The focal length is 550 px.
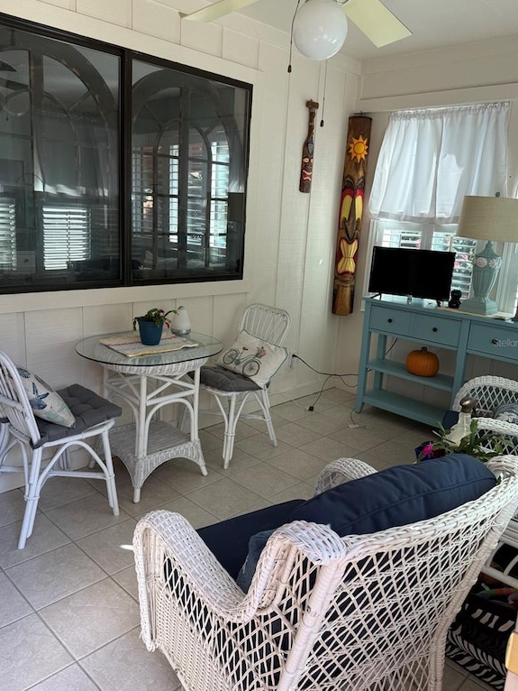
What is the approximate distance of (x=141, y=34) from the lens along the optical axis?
287cm

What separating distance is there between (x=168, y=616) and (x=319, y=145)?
136 inches

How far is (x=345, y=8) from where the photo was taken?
216 centimetres

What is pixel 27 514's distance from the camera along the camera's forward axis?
91.5 inches

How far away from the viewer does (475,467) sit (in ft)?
4.36

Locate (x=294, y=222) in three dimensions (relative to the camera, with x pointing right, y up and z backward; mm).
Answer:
(258, 906, -4031)

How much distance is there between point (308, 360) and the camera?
4465 mm

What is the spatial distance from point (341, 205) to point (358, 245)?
0.35 metres

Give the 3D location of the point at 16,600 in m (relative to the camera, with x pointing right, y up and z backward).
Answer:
(-0.90, -0.95, -2.03)

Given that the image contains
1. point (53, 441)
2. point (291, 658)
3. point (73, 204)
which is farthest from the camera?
point (73, 204)

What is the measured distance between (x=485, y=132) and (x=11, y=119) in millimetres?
2894

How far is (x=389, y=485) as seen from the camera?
118 centimetres

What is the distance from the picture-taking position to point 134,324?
3.04 meters

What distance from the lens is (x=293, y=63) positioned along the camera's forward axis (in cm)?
372

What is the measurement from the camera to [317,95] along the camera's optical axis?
3.96 metres

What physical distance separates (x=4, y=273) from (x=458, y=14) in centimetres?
285

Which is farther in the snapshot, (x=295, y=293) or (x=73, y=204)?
(x=295, y=293)

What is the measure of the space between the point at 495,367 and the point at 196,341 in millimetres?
2076

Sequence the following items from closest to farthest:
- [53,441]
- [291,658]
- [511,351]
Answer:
[291,658] < [53,441] < [511,351]

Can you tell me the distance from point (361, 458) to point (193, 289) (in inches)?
58.6

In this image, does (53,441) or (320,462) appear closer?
(53,441)

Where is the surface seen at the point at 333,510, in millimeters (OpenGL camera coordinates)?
(151, -331, -1108)
